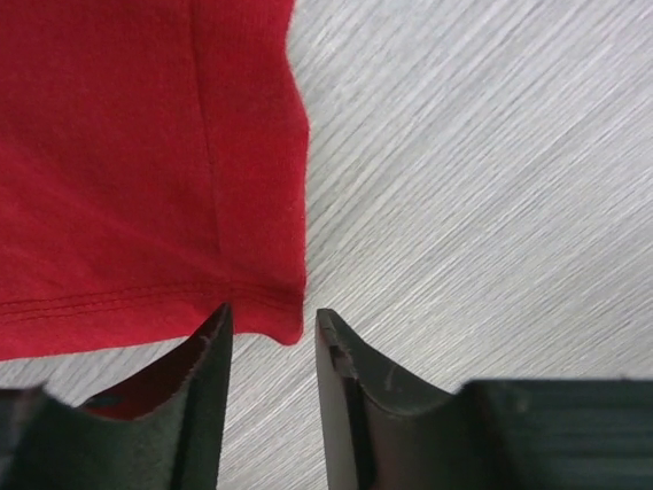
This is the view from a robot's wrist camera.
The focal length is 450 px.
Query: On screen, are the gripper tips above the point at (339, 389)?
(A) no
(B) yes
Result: B
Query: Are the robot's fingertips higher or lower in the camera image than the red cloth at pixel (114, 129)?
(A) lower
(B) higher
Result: A
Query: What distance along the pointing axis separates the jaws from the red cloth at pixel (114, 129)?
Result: 19 mm
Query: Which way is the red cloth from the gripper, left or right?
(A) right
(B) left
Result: B
